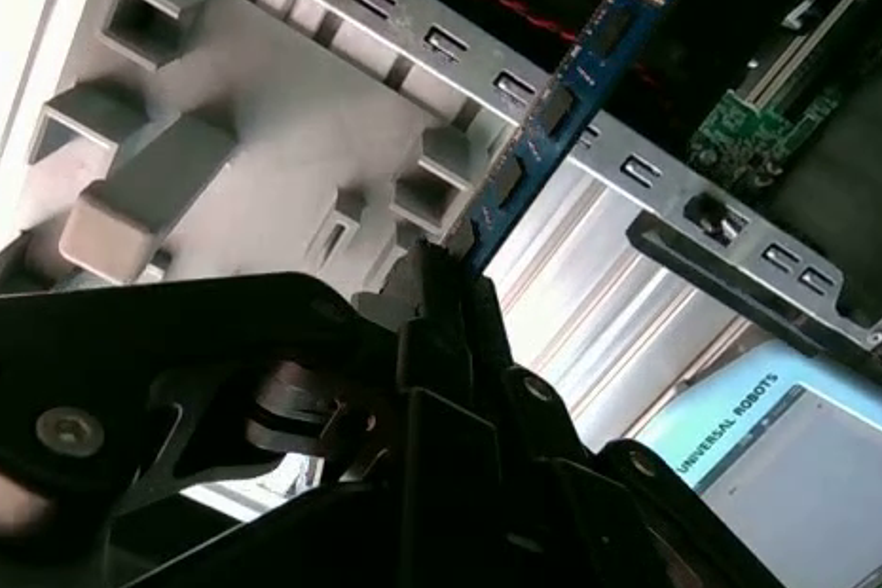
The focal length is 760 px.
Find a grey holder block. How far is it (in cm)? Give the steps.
Position in the image: (124, 213)
Edges: (116, 172), (179, 220)
Apparent span = √((179 - 116)² + (220 - 172)²) = 79 px
Actual span ≈ 2.9 cm
Depth = focal length × actual span / apparent span = 760 × 2.9 / 79 = 27.9 cm
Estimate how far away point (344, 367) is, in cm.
11.3
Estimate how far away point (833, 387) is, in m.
0.41
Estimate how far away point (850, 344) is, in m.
0.26
